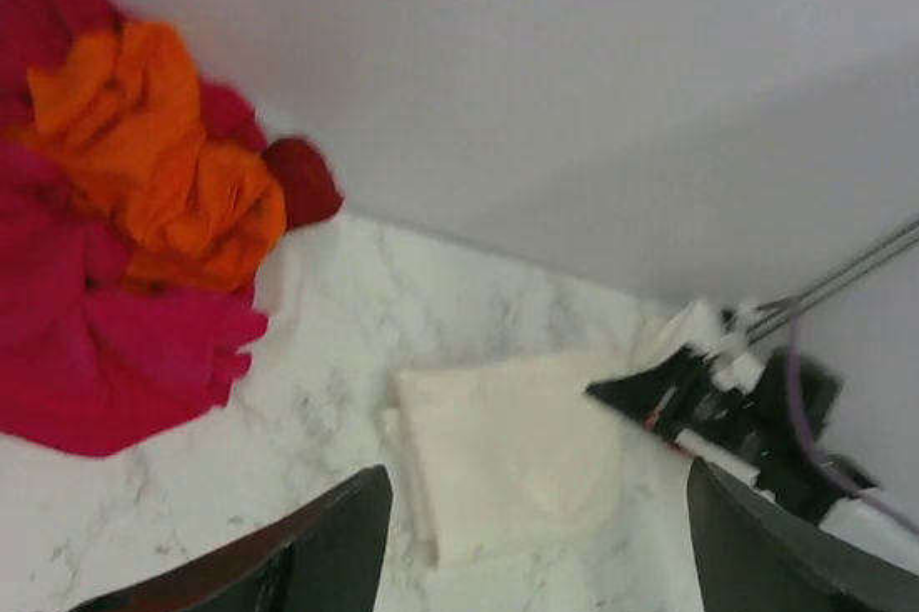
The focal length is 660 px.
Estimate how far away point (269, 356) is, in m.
0.670
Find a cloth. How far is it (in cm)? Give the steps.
Pixel: (512, 454)
Edge pixels: (496, 364), (519, 551)
Size in the image = sqrt((519 - 496)**2 + (551 - 364)**2) = 188 px
Actual size ~ 23.0 cm
Depth = focal length * actual size / size in the image = 660 * 23.0 / 188 = 80.7 cm
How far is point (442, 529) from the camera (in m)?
0.692
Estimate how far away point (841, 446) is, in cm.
98.7
